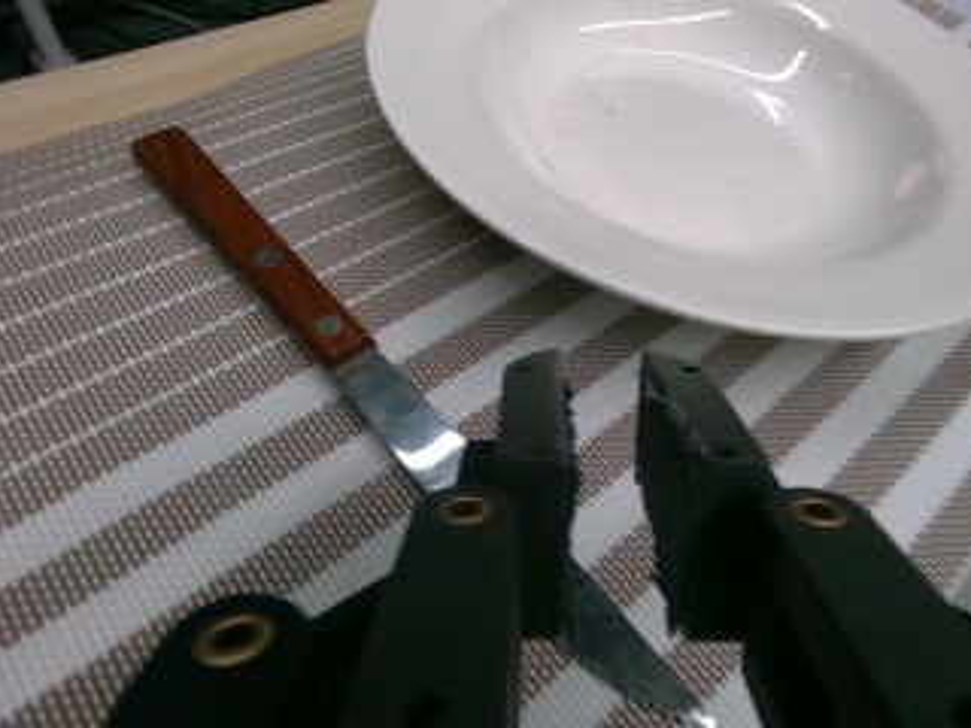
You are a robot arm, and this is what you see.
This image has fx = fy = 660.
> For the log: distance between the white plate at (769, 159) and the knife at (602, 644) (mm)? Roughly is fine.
170 mm
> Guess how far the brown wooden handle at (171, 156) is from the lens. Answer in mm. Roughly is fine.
183 mm
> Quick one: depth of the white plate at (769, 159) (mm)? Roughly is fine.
224 mm
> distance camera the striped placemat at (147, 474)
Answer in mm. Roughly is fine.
138 mm
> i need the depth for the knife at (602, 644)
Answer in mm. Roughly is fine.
132 mm
